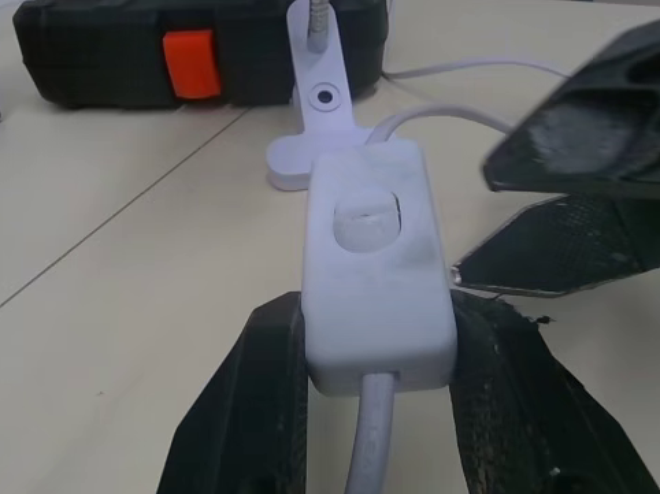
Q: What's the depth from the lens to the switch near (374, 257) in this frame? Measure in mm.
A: 92 millimetres
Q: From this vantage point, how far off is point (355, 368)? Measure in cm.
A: 8.3 centimetres
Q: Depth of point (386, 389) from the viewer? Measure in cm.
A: 8.3 centimetres
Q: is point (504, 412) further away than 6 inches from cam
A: no
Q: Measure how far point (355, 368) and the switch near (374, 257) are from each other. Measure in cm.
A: 1.9 centimetres
